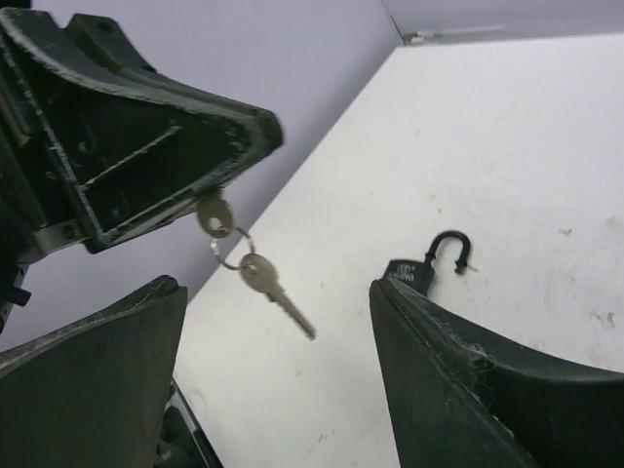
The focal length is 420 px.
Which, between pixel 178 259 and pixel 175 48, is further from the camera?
pixel 178 259

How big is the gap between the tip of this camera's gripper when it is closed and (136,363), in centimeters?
5.8

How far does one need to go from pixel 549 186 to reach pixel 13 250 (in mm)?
490

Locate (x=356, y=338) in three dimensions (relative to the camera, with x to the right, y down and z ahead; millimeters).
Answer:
(50, 120, 491)

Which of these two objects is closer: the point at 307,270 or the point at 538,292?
the point at 538,292

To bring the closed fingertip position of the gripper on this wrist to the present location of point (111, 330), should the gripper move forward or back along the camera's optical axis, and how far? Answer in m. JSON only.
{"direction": "back", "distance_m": 0.058}

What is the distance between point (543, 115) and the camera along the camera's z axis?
0.53 meters

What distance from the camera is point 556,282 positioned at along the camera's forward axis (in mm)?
405

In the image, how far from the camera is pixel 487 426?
0.07 metres

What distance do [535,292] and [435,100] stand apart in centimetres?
36.3

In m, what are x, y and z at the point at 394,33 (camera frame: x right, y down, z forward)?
(0.162, -0.397, 0.847)

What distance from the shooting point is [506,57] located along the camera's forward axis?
2.063ft

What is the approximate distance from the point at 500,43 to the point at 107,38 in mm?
632

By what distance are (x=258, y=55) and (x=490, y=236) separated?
0.48 meters

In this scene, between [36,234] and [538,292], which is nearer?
[36,234]

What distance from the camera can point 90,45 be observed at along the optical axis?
0.18m

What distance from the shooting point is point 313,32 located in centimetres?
75.0

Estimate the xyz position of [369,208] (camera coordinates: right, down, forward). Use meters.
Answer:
(0.079, -0.036, 0.605)

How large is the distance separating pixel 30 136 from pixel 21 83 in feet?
0.07

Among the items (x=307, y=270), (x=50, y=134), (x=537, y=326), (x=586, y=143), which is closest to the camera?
(x=50, y=134)

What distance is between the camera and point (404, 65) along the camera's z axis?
2.532 ft

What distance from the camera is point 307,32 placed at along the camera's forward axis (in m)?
0.74

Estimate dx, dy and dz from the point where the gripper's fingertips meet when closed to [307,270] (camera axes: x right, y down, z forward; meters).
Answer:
(0.006, 0.034, 0.454)

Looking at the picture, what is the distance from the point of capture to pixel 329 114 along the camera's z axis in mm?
819

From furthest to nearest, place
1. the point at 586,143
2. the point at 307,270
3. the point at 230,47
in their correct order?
the point at 230,47, the point at 307,270, the point at 586,143

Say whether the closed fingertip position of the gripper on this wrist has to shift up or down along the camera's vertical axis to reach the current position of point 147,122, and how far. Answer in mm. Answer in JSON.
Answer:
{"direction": "up", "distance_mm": 60}

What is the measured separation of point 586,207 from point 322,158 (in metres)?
0.42
